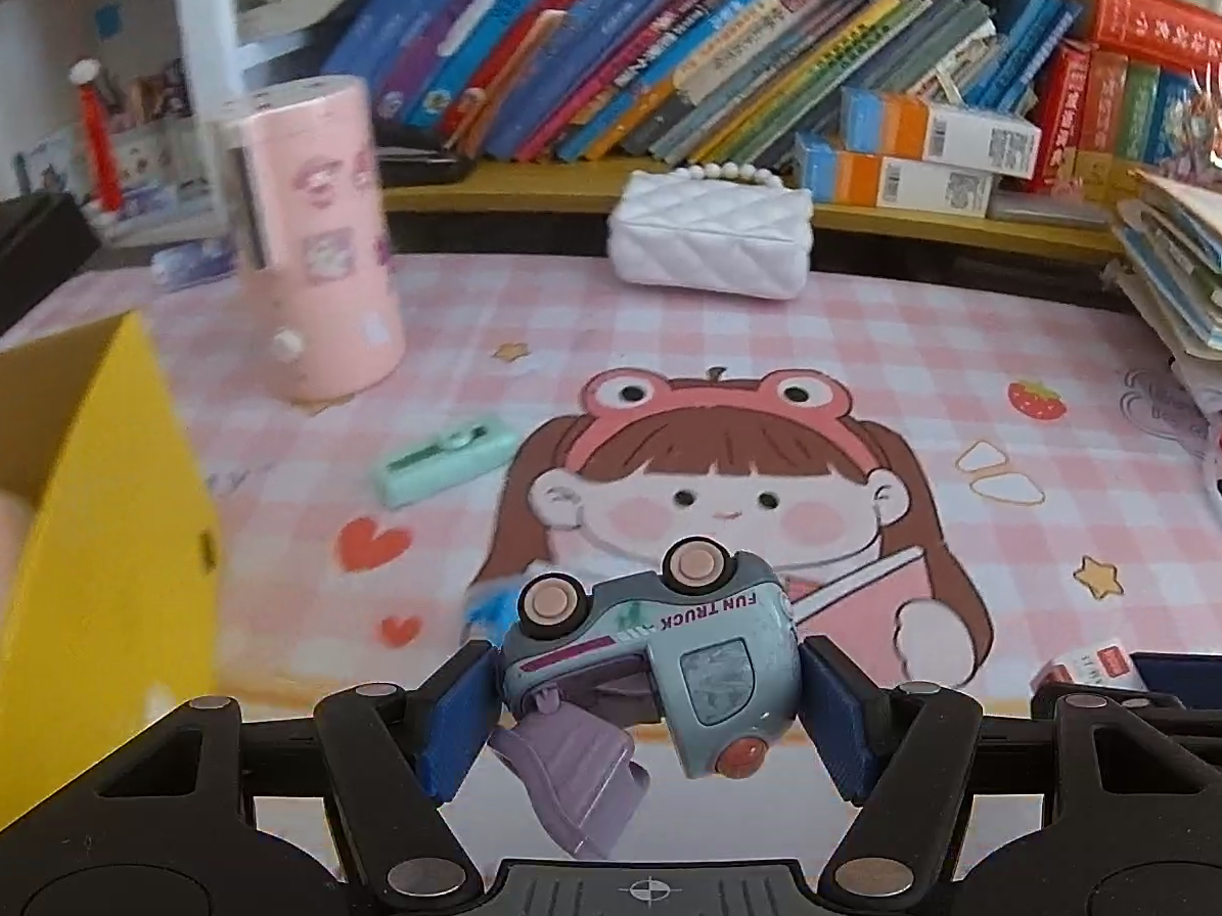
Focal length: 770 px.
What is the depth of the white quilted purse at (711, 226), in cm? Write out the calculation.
True span ≈ 12.1 cm
Endpoints: (610, 215), (812, 238)
Span in the image = √((812 − 610)² + (238 − 215)²) = 203 px
Distance from the camera = focal length × true span ÷ span in the image = 770 × 12.1 ÷ 203 = 45.9 cm
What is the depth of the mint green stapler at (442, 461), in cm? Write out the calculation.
True span ≈ 6.8 cm
Endpoints: (376, 488), (516, 433)
Span in the image = √((516 − 376)² + (488 − 433)²) = 150 px
Distance from the camera = focal length × true span ÷ span in the image = 770 × 6.8 ÷ 150 = 34.9 cm
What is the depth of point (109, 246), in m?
0.582
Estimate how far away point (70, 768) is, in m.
0.126
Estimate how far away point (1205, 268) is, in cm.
34.2
